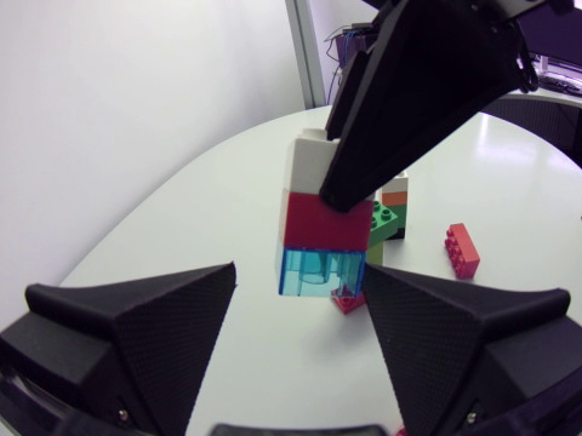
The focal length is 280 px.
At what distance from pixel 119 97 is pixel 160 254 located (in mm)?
374

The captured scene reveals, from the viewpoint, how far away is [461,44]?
0.06 meters

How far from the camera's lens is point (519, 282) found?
0.771ft

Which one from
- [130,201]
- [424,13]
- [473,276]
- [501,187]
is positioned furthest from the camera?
[130,201]

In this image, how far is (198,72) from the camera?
2.193ft

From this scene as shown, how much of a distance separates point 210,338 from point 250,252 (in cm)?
28.5

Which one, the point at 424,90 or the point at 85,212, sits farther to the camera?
the point at 85,212

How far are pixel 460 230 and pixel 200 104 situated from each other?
710 millimetres

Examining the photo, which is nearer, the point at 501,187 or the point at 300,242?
the point at 300,242

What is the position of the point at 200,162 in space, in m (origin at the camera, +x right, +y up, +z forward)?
(-0.230, 0.137, 0.664)

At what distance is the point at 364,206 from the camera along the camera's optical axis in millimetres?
97

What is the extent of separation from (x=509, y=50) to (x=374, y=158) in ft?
0.22

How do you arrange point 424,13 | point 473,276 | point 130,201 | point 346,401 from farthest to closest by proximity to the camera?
point 130,201, point 473,276, point 346,401, point 424,13

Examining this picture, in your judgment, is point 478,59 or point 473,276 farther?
point 473,276

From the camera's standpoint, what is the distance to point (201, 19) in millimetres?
619

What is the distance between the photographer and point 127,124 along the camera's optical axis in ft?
1.71

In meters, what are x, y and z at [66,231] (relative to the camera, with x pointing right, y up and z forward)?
(-0.453, -0.039, 0.418)

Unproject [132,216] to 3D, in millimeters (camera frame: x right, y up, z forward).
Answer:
(-344, -2, 529)

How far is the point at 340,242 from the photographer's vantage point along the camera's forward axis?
0.10 metres

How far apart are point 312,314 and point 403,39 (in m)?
0.27

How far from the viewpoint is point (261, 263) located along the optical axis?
1.185ft

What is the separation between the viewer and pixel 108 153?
19.40 inches

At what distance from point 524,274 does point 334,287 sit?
0.30 metres
